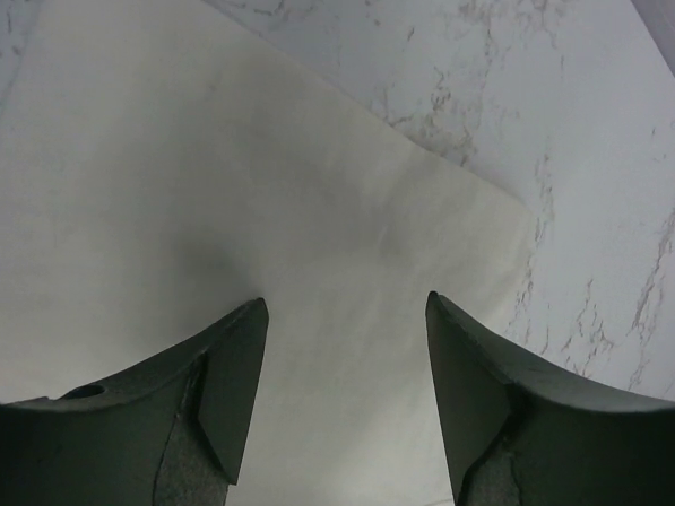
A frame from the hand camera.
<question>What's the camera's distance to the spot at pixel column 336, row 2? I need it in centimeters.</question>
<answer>13.4 cm</answer>
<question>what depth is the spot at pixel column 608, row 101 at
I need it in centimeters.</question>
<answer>18.9 cm</answer>
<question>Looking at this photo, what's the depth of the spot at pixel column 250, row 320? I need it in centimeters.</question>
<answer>13.2 cm</answer>
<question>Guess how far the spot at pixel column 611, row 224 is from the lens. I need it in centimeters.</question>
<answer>21.2 cm</answer>
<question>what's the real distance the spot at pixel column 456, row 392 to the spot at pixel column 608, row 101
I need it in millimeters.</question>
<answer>156 mm</answer>
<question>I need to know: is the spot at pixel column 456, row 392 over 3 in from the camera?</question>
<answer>yes</answer>
